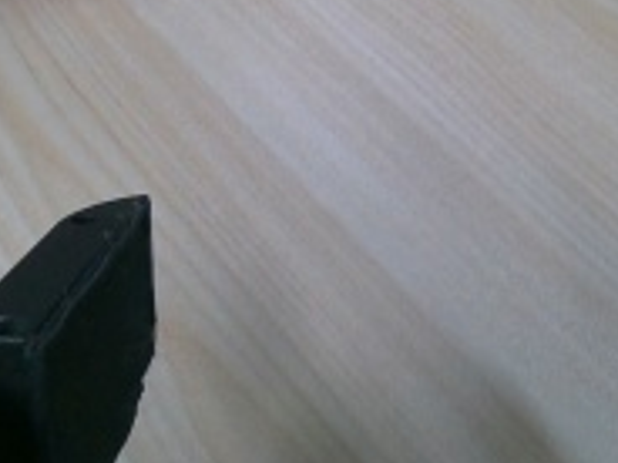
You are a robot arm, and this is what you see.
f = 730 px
The spot at [310, 45] lies at roughly 167 mm from the camera.
The picture puts the spot at [434, 421] at a depth of 131 mm.
Comparing how far the spot at [15, 377] and the spot at [488, 367] are from the camera, the nearer is the spot at [15, 377].
The spot at [431, 276] is at a depth of 142 mm.
The depth of the spot at [297, 65] exceeds that of the spot at [569, 397] by 33 mm.
